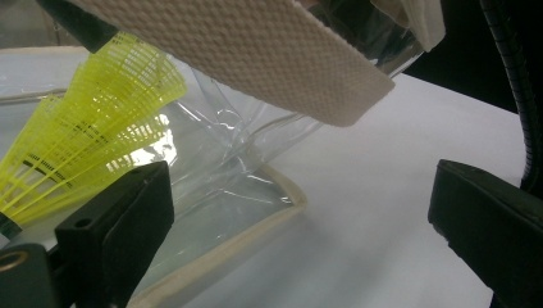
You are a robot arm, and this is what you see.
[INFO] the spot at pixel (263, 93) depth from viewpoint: 7.5 centimeters
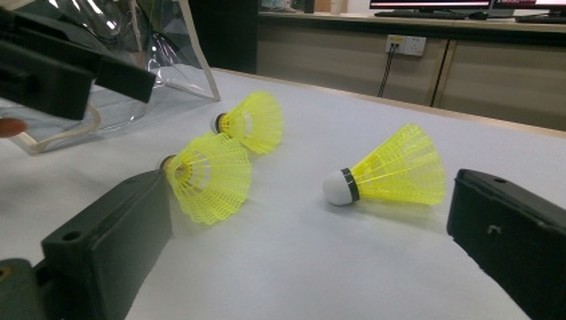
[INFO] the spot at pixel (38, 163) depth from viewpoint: 28.0 centimeters
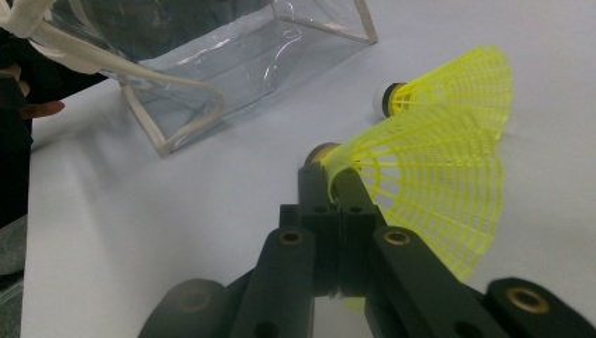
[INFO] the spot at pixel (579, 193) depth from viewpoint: 15.0 centimeters
